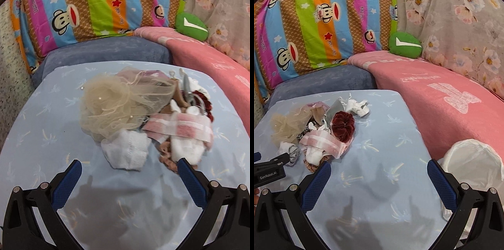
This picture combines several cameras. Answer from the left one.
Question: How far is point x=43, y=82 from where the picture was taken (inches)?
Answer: 13.2in

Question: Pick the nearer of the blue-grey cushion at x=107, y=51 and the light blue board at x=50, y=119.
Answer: the light blue board

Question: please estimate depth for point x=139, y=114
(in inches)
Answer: 7.1in

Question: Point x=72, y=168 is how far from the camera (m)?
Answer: 0.093m

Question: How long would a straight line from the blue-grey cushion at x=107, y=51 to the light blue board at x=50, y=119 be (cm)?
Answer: 43.5cm

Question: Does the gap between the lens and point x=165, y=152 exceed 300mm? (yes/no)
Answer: no

